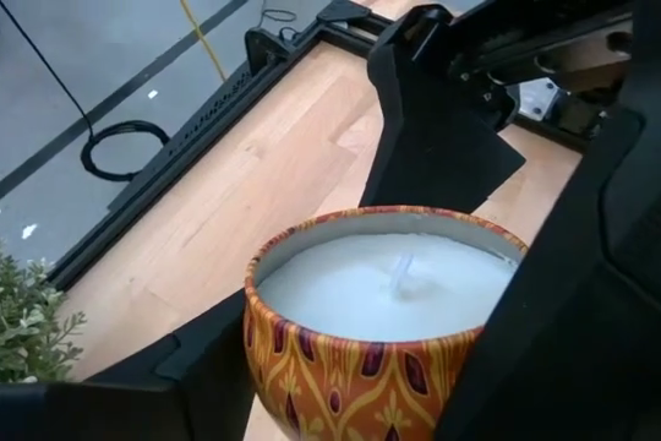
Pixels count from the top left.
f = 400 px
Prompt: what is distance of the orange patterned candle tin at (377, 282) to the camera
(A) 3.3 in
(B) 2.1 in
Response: (A) 3.3 in

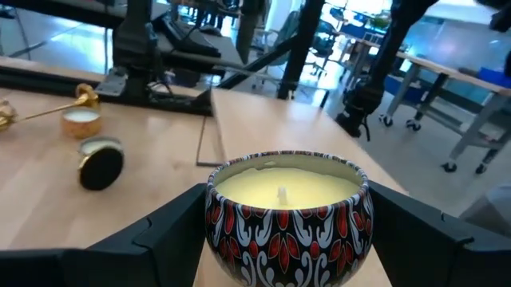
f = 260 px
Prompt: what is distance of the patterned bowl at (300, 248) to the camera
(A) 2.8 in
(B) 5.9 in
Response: (A) 2.8 in

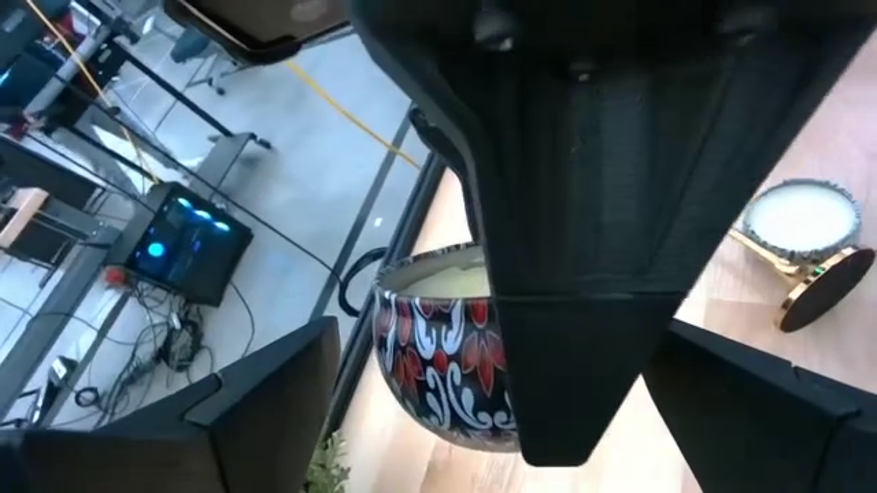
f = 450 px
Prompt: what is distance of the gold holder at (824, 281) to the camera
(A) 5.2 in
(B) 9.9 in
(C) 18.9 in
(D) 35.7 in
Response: (B) 9.9 in

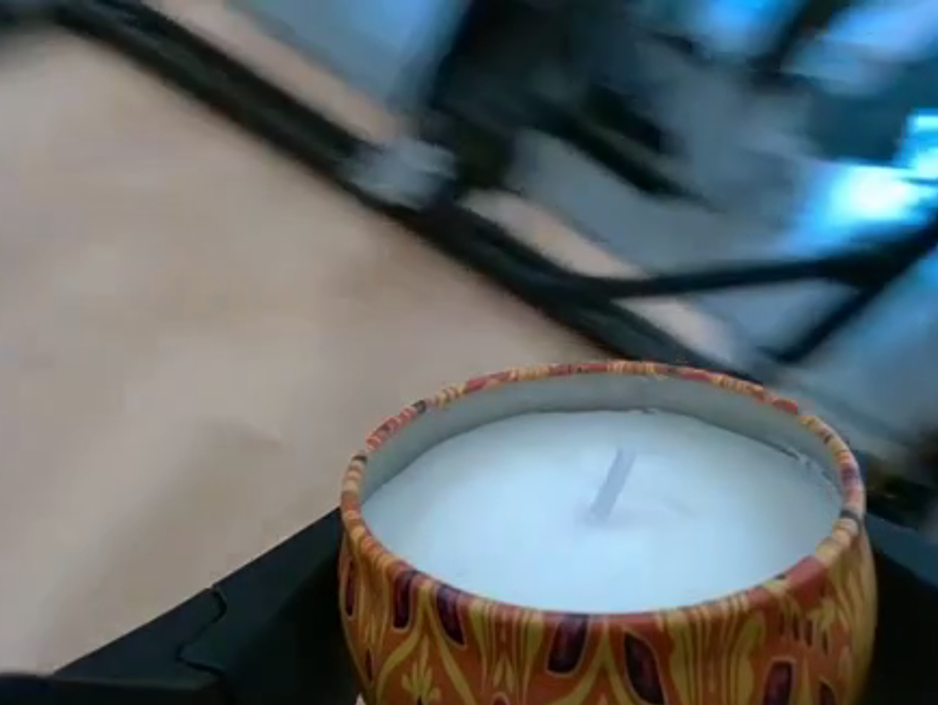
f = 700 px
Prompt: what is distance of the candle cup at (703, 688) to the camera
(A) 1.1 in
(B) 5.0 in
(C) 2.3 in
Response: (C) 2.3 in

